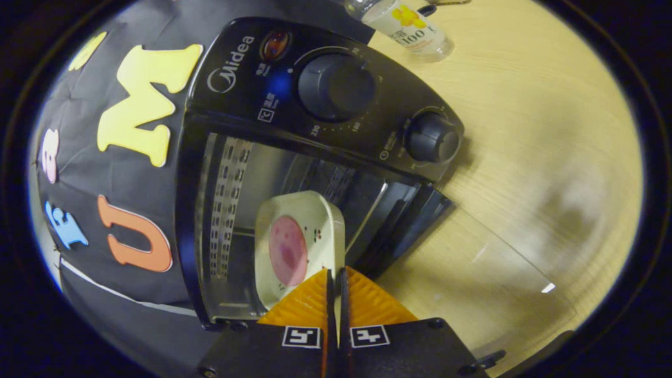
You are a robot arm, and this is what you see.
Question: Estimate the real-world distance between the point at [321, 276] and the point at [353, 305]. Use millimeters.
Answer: 40

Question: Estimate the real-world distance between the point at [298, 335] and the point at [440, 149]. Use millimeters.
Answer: 127

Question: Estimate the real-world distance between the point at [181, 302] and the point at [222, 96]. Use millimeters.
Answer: 1091

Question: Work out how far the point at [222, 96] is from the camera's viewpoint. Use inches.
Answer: 2.7

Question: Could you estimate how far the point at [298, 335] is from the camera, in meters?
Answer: 0.060

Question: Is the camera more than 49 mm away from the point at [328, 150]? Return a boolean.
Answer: True

